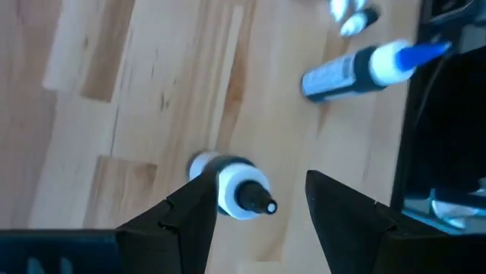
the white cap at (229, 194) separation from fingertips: 1 inch
